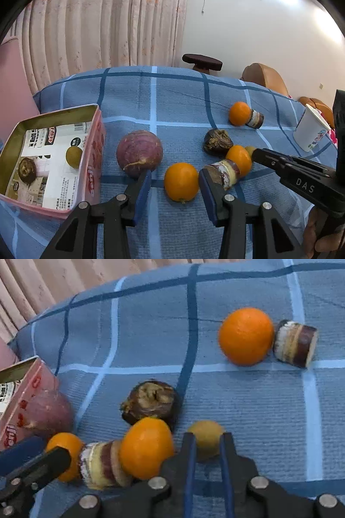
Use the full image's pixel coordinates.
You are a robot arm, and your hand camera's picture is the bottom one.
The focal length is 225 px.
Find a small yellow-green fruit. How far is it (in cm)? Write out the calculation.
Position in the image: (207, 437)
Edges: (202, 420), (215, 455)
Apparent span = sqrt((215 - 202)^2 + (455 - 420)^2) = 37 px
Physical span: about 2.3 cm
Distance from the camera = focal length * physical span / apparent span = 225 * 2.3 / 37 = 14.0 cm
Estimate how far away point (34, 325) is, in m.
0.318
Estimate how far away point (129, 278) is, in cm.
26.4
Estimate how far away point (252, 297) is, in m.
0.205
